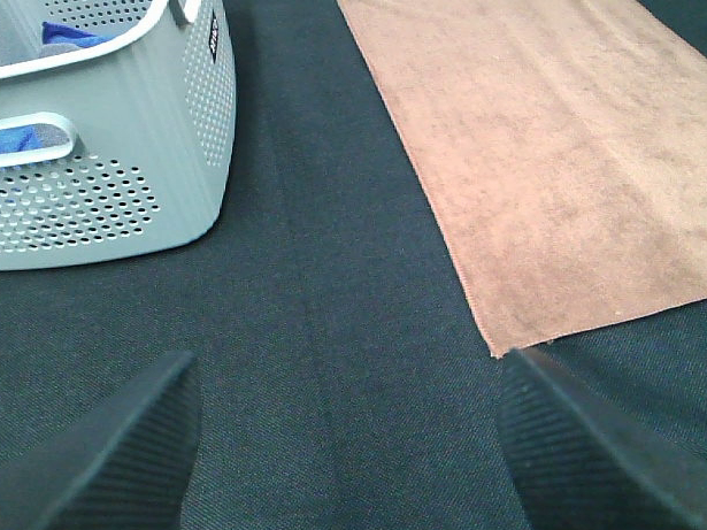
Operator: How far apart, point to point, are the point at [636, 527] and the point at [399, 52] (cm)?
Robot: 62.5 centimetres.
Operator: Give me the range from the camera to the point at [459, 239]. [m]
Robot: 0.462 metres.
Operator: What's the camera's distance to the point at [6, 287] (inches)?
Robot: 18.4 inches.
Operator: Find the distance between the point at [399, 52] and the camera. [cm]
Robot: 63.3 centimetres.
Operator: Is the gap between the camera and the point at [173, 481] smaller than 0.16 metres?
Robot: Yes.
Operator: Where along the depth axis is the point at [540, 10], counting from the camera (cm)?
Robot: 66.3 centimetres.
